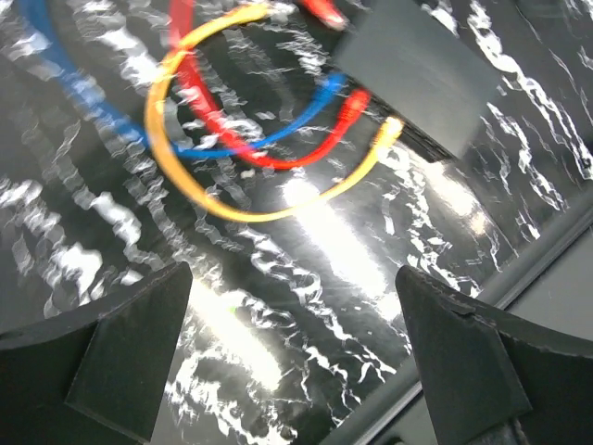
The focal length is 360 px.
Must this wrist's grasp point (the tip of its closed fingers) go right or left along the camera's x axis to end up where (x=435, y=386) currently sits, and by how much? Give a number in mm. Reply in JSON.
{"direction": "right", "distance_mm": 44}

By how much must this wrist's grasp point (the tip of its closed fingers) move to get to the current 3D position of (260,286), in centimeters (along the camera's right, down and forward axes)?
(-3.5, 4.0, 20.8)

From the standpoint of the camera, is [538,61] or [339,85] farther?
[538,61]

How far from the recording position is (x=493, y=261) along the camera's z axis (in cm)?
40.2

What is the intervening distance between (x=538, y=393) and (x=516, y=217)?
40.1cm

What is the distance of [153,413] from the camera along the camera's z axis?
0.114 m

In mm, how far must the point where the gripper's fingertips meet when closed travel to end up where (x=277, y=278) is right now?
214

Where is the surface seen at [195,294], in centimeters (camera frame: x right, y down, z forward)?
(-9.8, 6.6, 34.6)

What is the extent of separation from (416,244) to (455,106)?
146 millimetres

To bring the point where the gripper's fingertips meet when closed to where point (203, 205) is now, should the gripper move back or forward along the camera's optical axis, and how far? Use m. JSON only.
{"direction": "forward", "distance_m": 0.196}

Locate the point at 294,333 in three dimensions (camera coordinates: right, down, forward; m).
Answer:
(-0.004, 0.108, 0.364)

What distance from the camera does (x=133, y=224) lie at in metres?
0.334

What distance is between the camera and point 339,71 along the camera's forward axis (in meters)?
0.352

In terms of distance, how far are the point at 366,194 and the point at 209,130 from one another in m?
0.168

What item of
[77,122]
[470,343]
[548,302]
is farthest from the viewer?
[548,302]

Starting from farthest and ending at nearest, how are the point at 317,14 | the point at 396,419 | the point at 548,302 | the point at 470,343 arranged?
1. the point at 548,302
2. the point at 396,419
3. the point at 317,14
4. the point at 470,343

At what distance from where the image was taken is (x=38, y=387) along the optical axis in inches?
2.44

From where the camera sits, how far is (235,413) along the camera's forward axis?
35.6 centimetres

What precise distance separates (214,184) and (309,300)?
5.85 inches

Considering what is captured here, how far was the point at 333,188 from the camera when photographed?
367 mm

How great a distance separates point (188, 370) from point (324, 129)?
0.892ft

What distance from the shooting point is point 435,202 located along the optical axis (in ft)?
1.271

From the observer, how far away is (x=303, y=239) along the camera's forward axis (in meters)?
0.363

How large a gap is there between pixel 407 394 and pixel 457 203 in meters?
0.214

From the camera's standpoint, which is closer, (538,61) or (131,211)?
(131,211)

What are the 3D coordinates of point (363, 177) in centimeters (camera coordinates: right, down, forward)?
(6.8, -5.0, 37.3)
